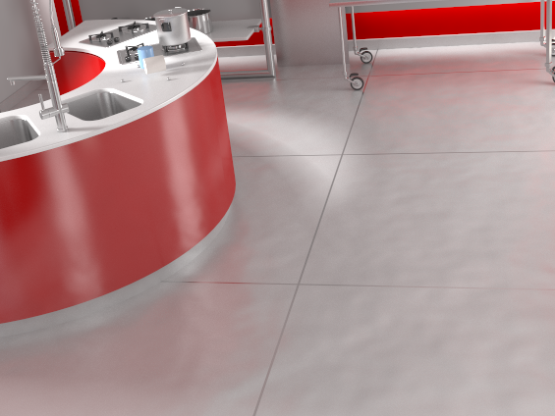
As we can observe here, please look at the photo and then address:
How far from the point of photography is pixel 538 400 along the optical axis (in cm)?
324

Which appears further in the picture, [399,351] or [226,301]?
[226,301]

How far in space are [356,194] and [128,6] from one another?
3.36 meters

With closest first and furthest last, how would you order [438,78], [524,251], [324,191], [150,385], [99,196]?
[150,385] < [99,196] < [524,251] < [324,191] < [438,78]

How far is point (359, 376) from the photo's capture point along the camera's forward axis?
3.47 meters

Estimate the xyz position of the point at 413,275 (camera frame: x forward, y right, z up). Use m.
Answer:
(4.09, 0.63, -0.31)

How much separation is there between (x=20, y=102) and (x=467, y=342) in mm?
4775

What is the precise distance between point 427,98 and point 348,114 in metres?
0.59

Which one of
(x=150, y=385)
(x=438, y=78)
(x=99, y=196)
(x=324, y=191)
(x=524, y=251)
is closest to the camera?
(x=150, y=385)

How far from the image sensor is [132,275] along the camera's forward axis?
4.10 meters

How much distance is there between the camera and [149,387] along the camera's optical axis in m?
3.55

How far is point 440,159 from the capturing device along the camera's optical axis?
5204 millimetres

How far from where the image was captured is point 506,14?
6.99m

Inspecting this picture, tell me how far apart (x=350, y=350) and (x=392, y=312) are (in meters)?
0.32

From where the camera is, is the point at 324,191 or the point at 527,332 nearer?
the point at 527,332

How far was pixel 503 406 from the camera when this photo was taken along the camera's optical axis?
324cm

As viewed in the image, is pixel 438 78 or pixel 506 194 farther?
pixel 438 78

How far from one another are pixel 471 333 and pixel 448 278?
0.43 metres

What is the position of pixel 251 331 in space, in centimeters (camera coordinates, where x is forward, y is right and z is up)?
(383, -11, -53)

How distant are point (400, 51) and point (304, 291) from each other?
3663mm

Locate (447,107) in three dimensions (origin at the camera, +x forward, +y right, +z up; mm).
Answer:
(5944, 1156, 687)

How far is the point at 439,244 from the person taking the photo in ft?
14.2

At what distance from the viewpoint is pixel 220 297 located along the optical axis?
409 centimetres
